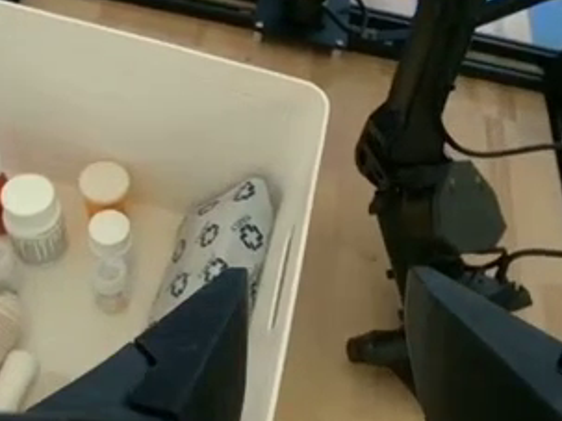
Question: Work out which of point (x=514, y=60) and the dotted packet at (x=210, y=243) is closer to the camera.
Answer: The closer one is the dotted packet at (x=210, y=243).

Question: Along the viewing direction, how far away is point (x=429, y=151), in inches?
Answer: Maybe 22.1 in.

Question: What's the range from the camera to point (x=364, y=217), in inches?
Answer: It's about 27.0 in away.

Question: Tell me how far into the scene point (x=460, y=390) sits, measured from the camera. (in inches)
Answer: About 3.2 in.

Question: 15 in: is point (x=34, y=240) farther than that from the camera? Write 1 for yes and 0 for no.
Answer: 1

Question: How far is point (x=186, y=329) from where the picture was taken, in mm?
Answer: I'd say 80 mm.

